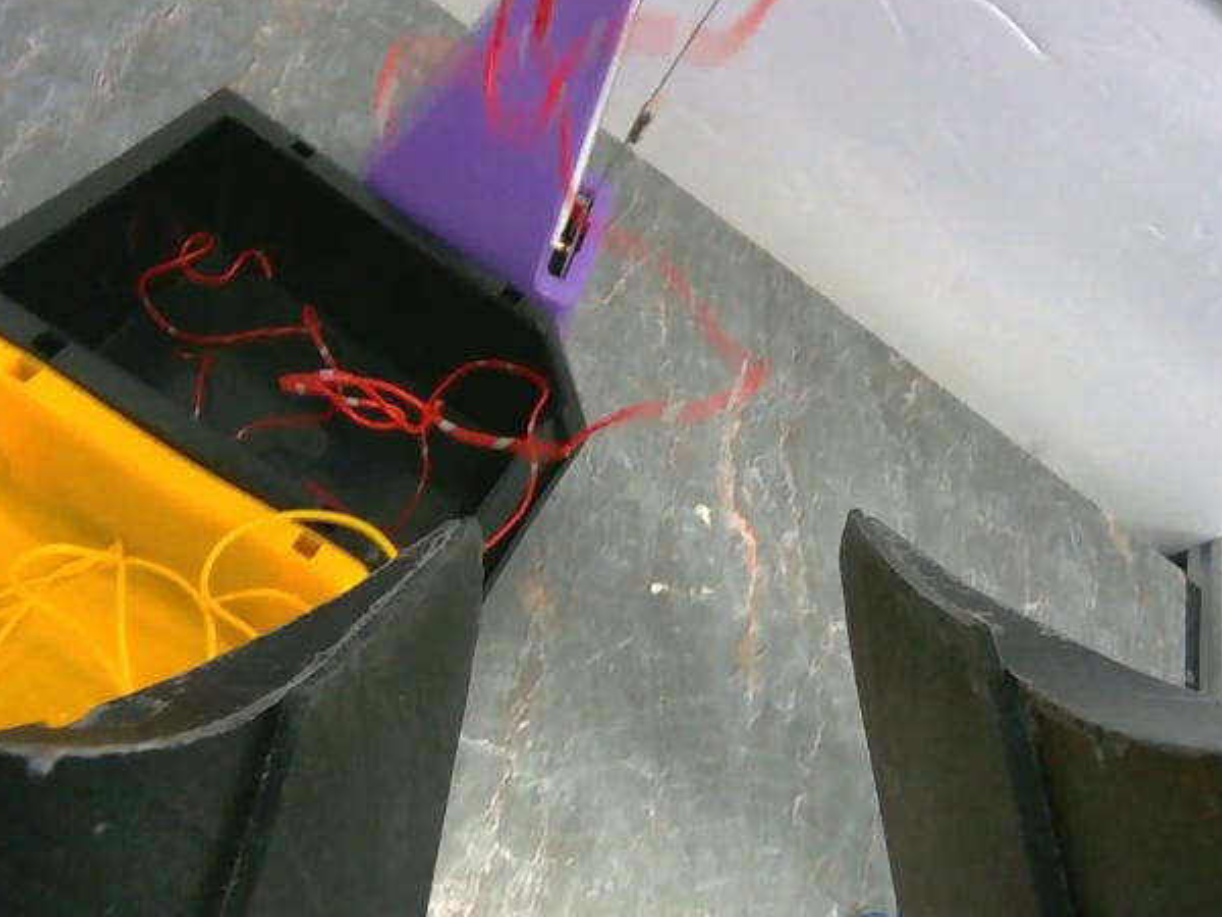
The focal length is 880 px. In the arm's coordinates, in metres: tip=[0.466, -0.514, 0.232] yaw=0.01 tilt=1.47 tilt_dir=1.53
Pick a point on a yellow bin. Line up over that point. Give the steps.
Yellow bin: at (9, 528)
Spot straight below the gripper: (417, 781)
Gap right in the image ≈ -0.143 m
Gap up in the image ≈ 0.062 m
Image right, in the arm's axes = (cos(yaw), sin(yaw)) = (cos(0.01), sin(0.01)) = (1.000, 0.010)
Image up, in the arm's axes = (-sin(yaw), cos(yaw)) = (-0.010, 1.000)
Move = gap right × image right + gap up × image up = -0.143 × (1.000, 0.010) + 0.062 × (-0.010, 1.000) = (-0.144, 0.061) m
New position = tip + move = (0.466, -0.514) + (-0.144, 0.061) = (0.322, -0.453) m
Distance to move = √((-0.144)² + 0.061²) = 0.156 m
Lined up already (within 0.02 m)? 0.156 ≥ 0.02, so no
